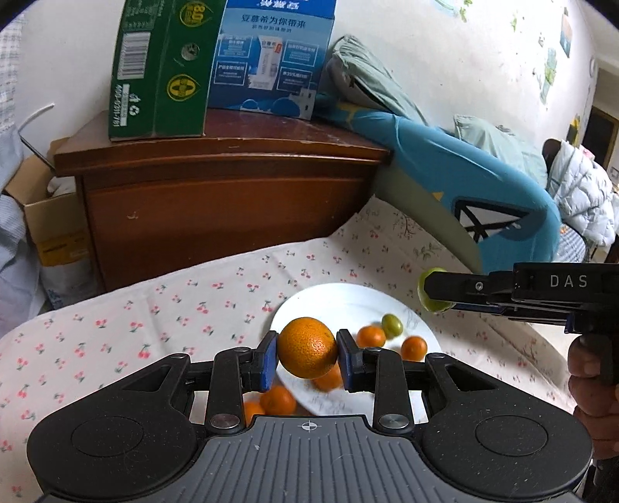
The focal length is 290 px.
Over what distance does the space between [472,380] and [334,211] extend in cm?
42.7

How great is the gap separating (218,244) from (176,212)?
8.6cm

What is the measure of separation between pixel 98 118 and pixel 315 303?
48.9 cm

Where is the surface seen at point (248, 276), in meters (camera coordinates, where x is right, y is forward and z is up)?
(-0.080, 0.371, -0.012)

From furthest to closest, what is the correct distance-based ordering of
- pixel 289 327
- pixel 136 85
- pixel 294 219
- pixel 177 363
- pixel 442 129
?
pixel 442 129 → pixel 294 219 → pixel 136 85 → pixel 289 327 → pixel 177 363

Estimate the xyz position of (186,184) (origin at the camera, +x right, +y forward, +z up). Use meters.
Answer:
(-0.153, 0.324, 0.102)

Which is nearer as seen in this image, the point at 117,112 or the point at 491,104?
the point at 117,112

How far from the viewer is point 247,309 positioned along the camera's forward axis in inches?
12.85

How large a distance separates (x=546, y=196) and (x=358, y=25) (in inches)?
28.79

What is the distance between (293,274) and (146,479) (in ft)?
1.172

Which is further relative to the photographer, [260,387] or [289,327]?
[289,327]

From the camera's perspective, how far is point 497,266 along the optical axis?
1.045 feet

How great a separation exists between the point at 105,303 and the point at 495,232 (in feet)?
1.592

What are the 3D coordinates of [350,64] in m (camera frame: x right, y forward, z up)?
(0.074, 0.425, 0.368)

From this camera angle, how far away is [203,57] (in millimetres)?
229

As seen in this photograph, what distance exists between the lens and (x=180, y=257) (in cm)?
38.5

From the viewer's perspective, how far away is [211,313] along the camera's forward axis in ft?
1.009

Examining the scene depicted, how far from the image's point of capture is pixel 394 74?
760mm

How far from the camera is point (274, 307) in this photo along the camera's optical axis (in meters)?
0.339

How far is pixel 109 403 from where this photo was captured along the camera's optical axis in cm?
5.6

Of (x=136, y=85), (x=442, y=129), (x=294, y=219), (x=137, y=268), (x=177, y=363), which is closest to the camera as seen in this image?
(x=177, y=363)

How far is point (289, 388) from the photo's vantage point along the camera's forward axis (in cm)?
24.3
